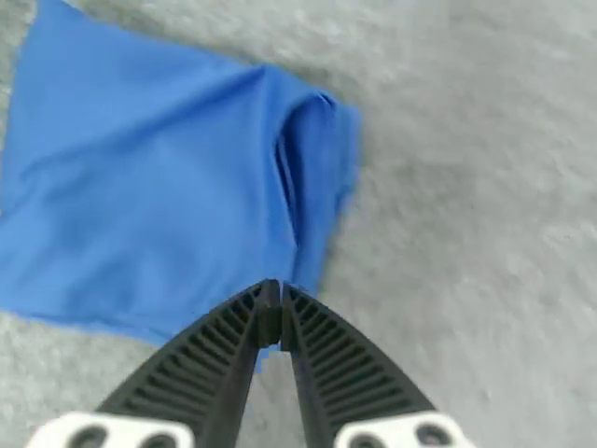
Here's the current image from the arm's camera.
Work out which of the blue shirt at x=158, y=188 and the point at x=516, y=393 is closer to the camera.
blue shirt at x=158, y=188
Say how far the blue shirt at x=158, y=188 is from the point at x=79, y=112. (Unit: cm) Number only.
5.4
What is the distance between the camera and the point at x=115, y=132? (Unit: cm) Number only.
22.4
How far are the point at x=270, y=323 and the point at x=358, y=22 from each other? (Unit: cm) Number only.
19.5
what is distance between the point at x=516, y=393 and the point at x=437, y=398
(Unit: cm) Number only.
5.4
